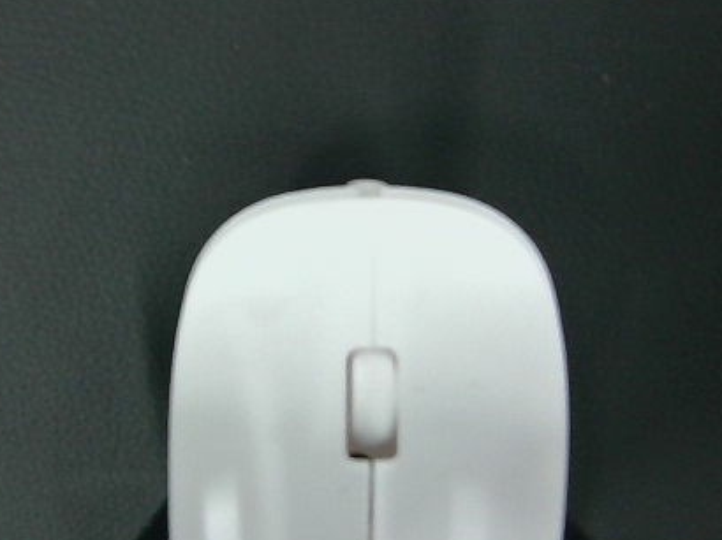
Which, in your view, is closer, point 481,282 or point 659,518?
point 481,282

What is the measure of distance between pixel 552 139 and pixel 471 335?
4.3 centimetres

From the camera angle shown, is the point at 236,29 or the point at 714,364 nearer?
the point at 236,29

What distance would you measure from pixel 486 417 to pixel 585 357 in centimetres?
4.5

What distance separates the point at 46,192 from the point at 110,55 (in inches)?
1.03

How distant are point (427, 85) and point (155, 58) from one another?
4.4cm

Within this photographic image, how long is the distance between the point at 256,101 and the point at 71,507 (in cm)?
8.6

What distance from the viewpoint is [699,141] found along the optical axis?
14.2cm

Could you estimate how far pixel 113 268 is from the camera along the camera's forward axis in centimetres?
14.0

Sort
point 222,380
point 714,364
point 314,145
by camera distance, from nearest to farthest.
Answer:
point 222,380 < point 314,145 < point 714,364

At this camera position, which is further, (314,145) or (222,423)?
(314,145)

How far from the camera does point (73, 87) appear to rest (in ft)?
0.424

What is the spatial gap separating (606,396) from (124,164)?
97 millimetres

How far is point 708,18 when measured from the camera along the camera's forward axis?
0.135 metres

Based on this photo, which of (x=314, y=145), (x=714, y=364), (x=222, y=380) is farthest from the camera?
(x=714, y=364)

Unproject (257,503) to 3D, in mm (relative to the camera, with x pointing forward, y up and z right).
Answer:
(115, -33, -14)

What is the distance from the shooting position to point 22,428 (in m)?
0.149

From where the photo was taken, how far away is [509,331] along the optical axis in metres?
0.114

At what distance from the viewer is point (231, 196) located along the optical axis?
0.138 metres

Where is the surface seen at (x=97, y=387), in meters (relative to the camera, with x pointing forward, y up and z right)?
(0.148, -0.022, -0.048)

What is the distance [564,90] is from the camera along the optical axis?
0.137 metres

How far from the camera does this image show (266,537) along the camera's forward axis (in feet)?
0.380

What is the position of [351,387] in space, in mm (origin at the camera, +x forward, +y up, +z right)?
(113, -16, -1)
